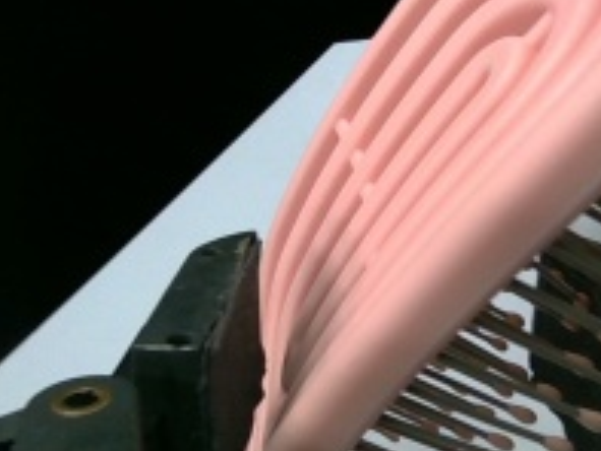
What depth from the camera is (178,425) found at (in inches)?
2.82

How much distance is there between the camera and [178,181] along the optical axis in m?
1.491

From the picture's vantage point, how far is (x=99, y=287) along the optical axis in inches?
20.96

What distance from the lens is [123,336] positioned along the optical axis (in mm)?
448

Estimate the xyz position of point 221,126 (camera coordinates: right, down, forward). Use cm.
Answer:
(-17.7, -22.5, 153.5)

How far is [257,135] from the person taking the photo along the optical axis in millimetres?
585

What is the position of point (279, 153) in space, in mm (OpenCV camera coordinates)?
(-16, -57, 532)

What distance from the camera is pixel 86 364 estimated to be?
0.448 metres

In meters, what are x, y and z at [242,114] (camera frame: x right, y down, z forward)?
(-0.132, -0.259, 1.570)

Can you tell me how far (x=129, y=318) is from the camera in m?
0.465

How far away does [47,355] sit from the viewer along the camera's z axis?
493 mm

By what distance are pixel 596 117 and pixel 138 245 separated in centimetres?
52.7

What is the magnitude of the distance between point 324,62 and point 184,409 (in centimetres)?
58.1

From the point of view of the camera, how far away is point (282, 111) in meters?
0.595
